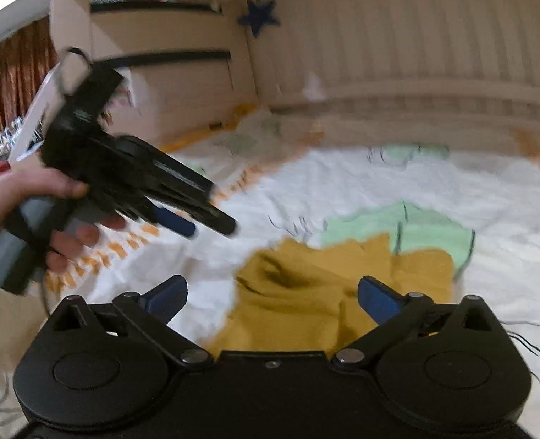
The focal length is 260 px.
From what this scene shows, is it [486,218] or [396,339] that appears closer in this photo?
[396,339]

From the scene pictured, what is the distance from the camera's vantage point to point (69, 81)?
0.625 meters

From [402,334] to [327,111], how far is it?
3.949 ft

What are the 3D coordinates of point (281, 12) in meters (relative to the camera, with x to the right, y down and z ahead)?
(0.051, -1.011, 1.007)

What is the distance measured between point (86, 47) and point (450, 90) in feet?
4.562

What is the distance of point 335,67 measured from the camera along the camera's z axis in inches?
39.95

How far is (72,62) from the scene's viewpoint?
23.95 inches

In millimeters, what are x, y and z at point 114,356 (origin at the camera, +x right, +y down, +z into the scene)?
(-38, 33, 50)

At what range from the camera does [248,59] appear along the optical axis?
1.226 metres

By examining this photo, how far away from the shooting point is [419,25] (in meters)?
0.705

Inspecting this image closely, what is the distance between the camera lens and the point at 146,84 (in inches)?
35.11

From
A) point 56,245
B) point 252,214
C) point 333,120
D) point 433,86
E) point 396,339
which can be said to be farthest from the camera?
point 333,120

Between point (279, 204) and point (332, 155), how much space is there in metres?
0.346

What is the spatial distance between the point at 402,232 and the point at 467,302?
273mm

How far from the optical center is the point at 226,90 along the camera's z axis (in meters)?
1.183

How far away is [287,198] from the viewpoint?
53.1cm

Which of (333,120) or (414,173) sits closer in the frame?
(414,173)

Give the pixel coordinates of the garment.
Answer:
(306,297)
